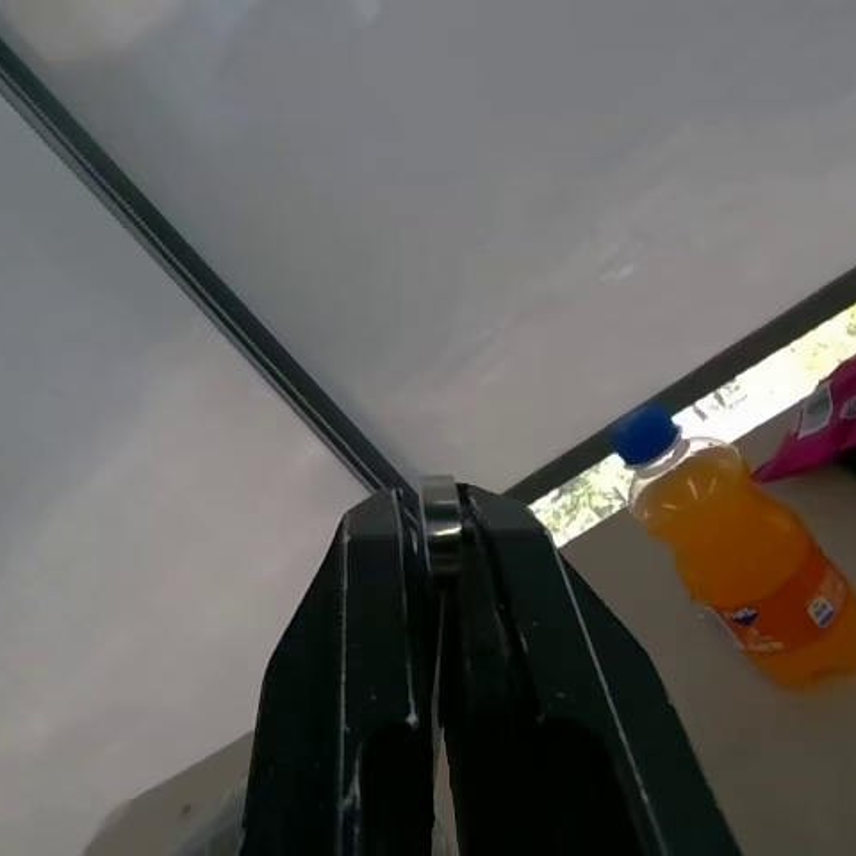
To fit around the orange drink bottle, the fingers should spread 5.8 cm.
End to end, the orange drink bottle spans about 15.6 cm.
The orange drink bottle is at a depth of 31.2 cm.
